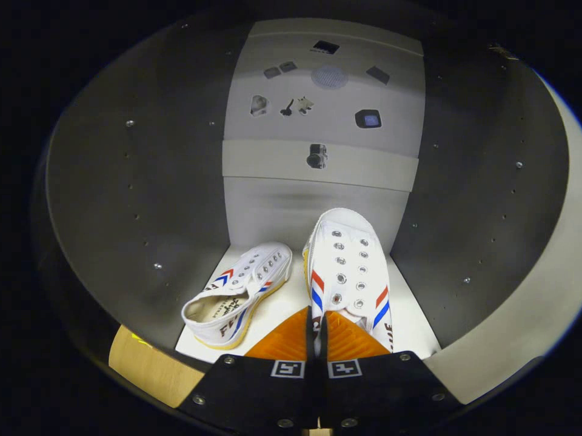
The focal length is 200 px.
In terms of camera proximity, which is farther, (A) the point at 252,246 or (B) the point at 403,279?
(A) the point at 252,246

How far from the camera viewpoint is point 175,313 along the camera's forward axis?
0.20 m

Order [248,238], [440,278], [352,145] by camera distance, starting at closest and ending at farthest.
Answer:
[440,278] < [352,145] < [248,238]

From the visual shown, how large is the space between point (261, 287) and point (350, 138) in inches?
10.93

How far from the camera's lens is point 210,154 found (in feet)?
0.89

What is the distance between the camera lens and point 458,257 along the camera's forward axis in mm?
175

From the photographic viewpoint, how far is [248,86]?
255mm

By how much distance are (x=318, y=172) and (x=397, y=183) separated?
139mm

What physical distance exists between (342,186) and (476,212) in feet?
0.69

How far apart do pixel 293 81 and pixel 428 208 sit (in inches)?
12.51

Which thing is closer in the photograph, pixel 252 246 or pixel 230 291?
pixel 230 291

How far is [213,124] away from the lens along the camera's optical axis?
0.25 meters

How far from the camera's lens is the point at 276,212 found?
35.0 cm

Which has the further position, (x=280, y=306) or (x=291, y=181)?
(x=291, y=181)

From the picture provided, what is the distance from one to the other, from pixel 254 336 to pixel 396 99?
456 millimetres

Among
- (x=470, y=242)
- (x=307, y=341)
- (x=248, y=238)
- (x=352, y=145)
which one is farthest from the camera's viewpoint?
(x=248, y=238)

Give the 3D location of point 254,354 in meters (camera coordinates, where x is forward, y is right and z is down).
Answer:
(0.077, -0.022, 0.079)

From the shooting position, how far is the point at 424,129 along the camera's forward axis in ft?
0.82

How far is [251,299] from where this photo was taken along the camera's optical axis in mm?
204

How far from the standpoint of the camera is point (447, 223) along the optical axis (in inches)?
8.08

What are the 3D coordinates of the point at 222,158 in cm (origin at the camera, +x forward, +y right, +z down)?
(31.2, -11.9, -11.5)

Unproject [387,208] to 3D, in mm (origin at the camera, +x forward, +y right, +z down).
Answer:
(326, 171, -22)

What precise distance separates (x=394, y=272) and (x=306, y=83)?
0.41 meters
